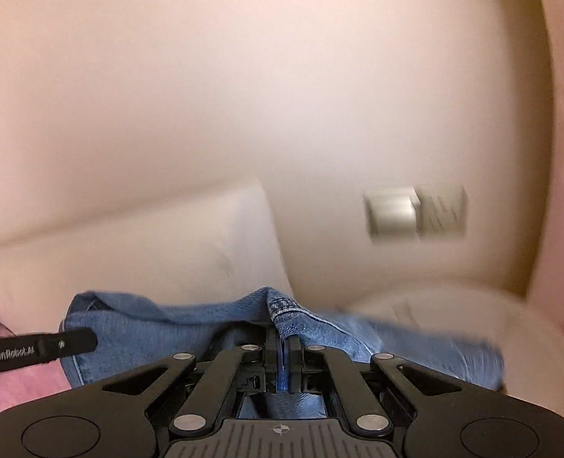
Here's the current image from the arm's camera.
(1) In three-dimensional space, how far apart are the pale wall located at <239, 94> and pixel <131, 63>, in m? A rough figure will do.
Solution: From the pale wall located at <239, 94> to pixel <131, 63> it is 0.22 m.
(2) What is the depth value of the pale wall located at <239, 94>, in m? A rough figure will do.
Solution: Seen from the camera, the pale wall located at <239, 94> lies at a depth of 0.46 m.
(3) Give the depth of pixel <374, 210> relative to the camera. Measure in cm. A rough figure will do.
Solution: Pixel <374, 210> sits 51 cm from the camera.
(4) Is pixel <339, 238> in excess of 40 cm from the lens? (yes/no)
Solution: Yes
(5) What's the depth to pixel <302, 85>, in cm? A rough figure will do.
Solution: Measured from the camera, pixel <302, 85> is 43 cm away.
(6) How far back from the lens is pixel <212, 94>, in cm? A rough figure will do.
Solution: In this image, the depth of pixel <212, 94> is roughly 47 cm.
